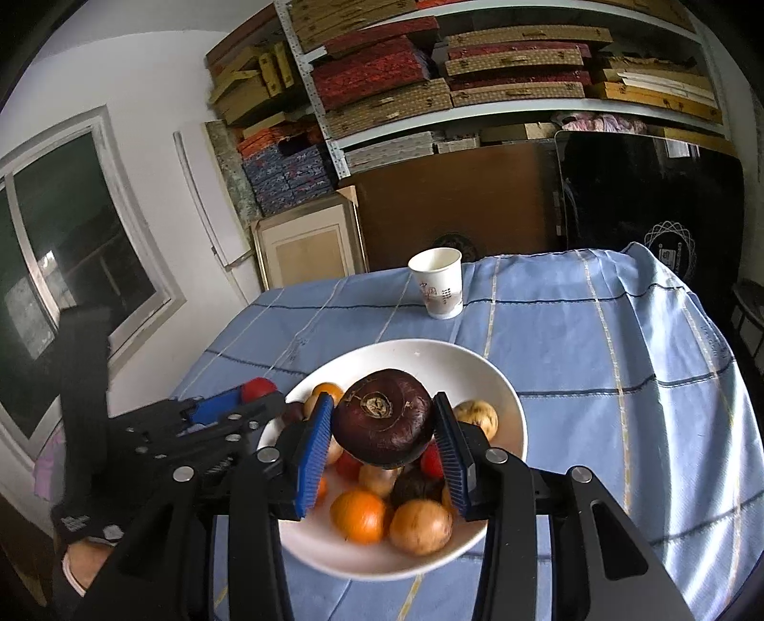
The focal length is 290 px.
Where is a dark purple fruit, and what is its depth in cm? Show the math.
Pixel: (384, 423)
Opposite edges: (347, 390), (426, 447)
Size in the image = sqrt((426 - 347)**2 + (447 - 390)**2) = 97 px
Real size ~ 3.9 cm
Distance = focal length * real size / size in the image = 290 * 3.9 / 97 = 11.7 cm
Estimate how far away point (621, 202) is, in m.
0.73
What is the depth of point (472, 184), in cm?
102.2
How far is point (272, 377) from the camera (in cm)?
41.7
